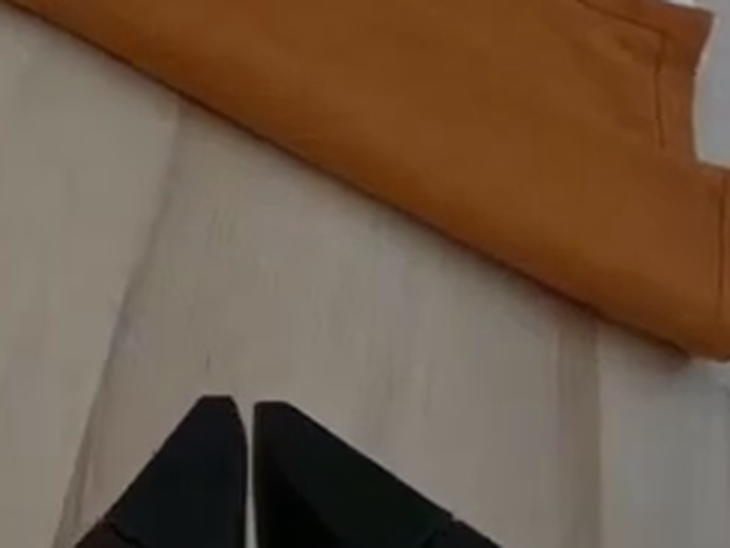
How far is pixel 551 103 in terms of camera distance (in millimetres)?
336

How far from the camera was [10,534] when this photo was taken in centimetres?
18.9

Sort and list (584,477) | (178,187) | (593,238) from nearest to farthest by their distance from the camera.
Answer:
(178,187), (584,477), (593,238)

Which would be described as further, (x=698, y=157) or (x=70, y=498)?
(x=698, y=157)

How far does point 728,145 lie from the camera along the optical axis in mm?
393

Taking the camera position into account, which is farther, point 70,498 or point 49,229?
point 49,229

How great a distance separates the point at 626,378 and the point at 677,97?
12.3 centimetres

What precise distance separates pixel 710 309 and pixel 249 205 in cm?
14.1

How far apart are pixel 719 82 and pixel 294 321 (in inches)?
9.32

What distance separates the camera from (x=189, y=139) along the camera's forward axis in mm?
261

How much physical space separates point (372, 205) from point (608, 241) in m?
0.073

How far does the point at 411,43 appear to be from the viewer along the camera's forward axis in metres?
0.316

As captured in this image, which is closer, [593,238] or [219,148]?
[219,148]

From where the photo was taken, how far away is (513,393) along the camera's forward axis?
28.0 centimetres

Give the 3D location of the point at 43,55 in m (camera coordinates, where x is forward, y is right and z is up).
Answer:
(0.248, -0.085, 0.059)

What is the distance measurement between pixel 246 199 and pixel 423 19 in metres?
0.102

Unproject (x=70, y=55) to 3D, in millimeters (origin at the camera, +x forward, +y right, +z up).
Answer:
(253, -79, 59)

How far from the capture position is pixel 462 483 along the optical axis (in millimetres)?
257

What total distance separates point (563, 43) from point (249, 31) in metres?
0.132

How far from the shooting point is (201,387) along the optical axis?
0.751ft

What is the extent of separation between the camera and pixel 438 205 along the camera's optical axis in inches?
11.18

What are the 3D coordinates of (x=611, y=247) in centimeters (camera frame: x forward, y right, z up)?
(30.6, 7.0, 0.8)

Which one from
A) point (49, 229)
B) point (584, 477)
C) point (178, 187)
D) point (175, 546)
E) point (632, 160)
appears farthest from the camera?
point (632, 160)
